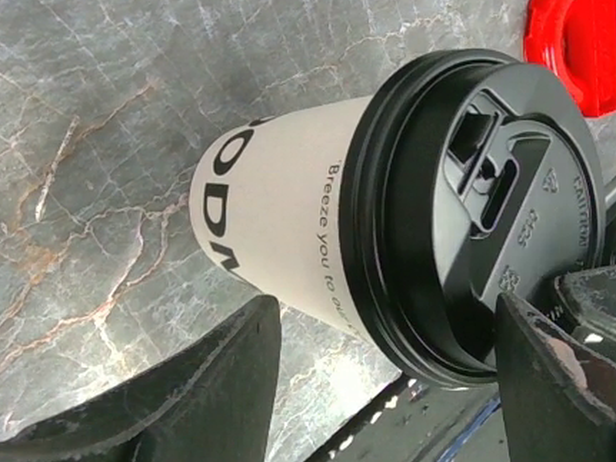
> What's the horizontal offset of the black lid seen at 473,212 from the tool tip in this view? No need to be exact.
Right: 2 cm.
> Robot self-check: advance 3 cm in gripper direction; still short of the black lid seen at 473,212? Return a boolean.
False
